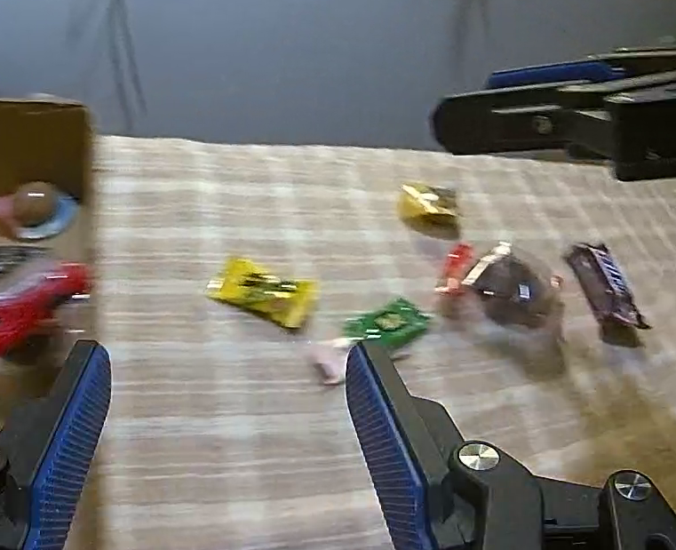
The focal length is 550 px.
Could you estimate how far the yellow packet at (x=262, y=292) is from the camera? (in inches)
10.2 inches.
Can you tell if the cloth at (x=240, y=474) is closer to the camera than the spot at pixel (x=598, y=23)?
Yes.
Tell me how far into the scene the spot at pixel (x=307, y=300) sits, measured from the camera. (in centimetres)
26.2 centimetres.
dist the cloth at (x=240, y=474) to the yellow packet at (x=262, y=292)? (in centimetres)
9.1 centimetres.
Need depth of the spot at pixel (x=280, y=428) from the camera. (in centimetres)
22.1 centimetres.
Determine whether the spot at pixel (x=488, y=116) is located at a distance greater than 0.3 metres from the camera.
No.
